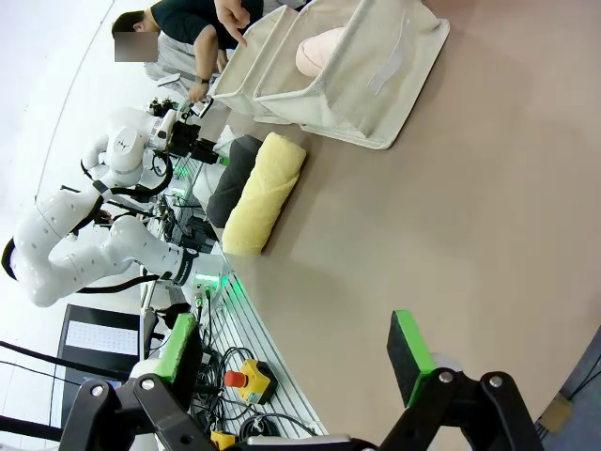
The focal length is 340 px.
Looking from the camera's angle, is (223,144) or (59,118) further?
(59,118)

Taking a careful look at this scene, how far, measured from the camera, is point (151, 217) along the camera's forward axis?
2.63m

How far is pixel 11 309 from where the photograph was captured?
3052mm

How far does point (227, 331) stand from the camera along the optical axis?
97.2cm

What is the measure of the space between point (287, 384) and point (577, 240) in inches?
24.01

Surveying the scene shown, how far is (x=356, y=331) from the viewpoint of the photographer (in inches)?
14.58

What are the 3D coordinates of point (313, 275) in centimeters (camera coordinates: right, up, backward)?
(1.6, -6.0, -46.7)

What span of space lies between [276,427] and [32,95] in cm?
492.3

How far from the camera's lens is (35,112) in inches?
130.95

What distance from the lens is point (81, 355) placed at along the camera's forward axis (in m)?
1.02

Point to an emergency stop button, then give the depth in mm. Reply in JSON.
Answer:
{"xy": [249, 381], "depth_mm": 687}

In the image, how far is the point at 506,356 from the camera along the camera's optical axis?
0.739 ft

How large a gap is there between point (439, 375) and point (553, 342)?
7.27 inches

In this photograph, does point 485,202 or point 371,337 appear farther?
point 371,337

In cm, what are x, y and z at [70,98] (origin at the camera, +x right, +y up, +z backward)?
(-305.6, 177.9, -352.9)

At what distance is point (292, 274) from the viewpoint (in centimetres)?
51.2

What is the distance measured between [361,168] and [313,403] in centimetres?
31.3
